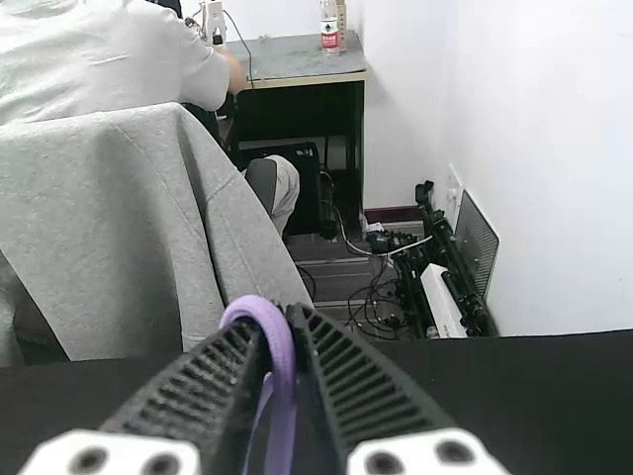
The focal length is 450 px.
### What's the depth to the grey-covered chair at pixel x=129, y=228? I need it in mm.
592 mm

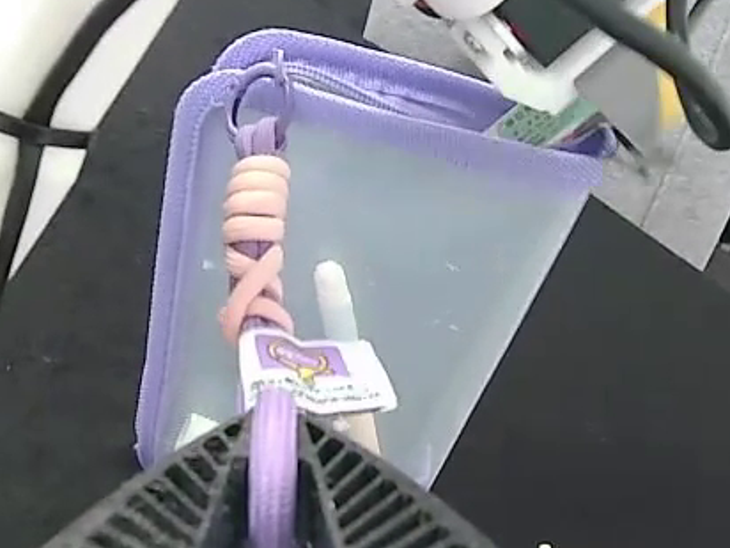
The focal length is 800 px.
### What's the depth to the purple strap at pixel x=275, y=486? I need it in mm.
119 mm

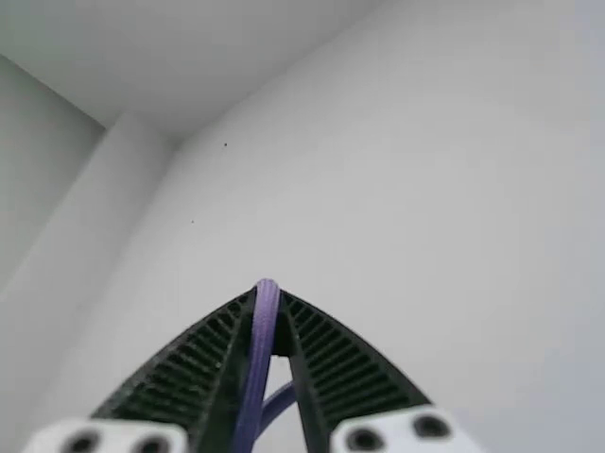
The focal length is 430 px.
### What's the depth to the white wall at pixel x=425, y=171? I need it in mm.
725 mm

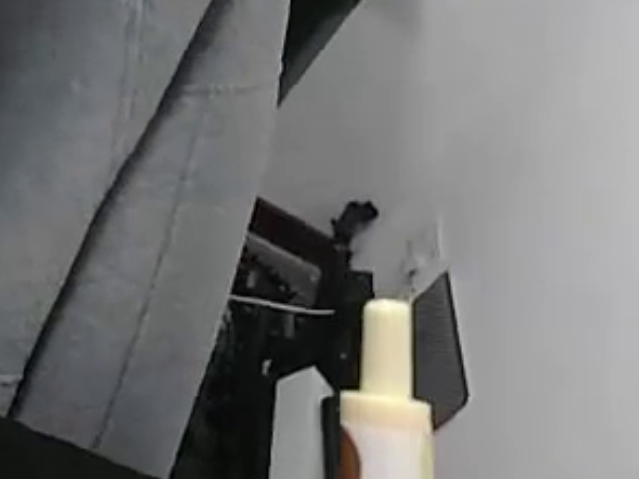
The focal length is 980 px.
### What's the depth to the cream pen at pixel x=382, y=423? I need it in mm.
118 mm

